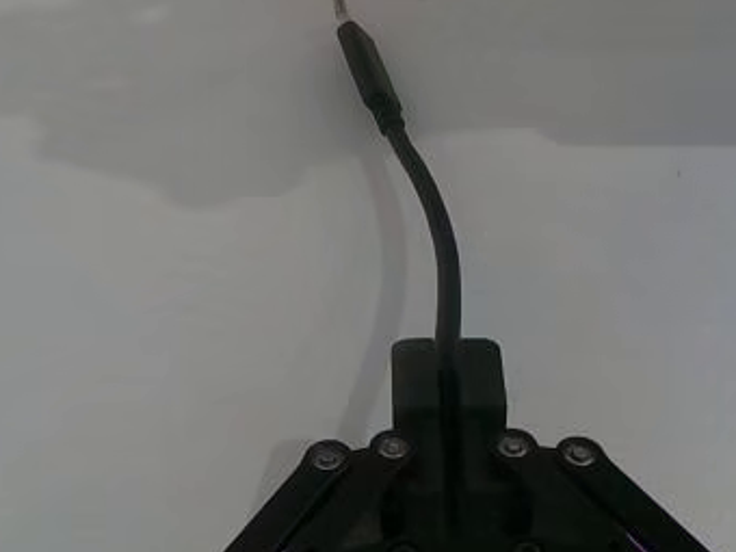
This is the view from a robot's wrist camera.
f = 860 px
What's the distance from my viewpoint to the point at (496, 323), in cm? Roughly 21.5 centimetres.
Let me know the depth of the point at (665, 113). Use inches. Roughly 9.5 inches.
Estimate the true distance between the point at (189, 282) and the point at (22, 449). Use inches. Roughly 2.4 inches.
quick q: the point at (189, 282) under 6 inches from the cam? No.
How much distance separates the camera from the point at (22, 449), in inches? Roughly 8.7 inches.
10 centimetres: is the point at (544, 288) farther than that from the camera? Yes.
